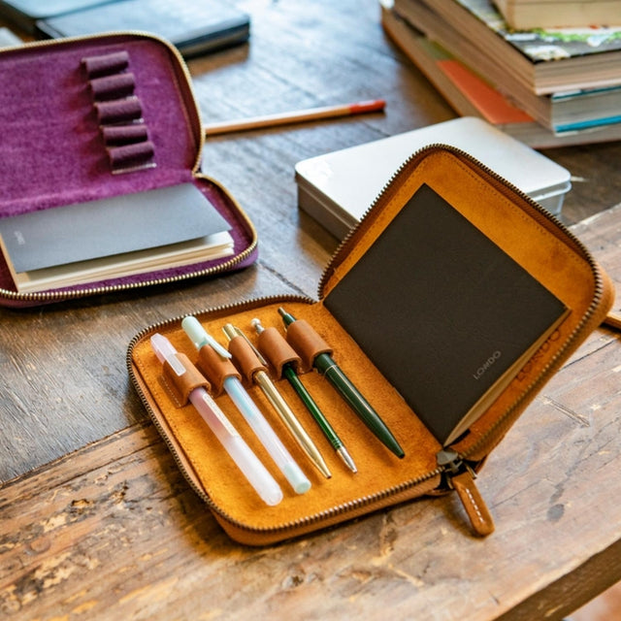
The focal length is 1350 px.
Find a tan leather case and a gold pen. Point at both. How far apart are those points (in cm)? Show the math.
Tan leather case: pixel (403, 421), depth: about 77.1 cm
Gold pen: pixel (272, 393), depth: about 78.0 cm
Gap across the image: about 7.6 cm
Depth gap = 78.0 - 77.1 = 0.9 cm
Distance = sqrt(gap across the image^2 + depth gap^2) = sqrt(7.6^2 + 0.9^2) = 7.7 cm
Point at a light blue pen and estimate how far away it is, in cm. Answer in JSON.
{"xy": [249, 409], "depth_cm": 76.7}
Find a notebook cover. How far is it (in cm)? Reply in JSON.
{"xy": [441, 310], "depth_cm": 77.4}
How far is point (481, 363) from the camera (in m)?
0.742
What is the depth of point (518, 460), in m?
0.778
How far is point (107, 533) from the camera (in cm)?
73.3
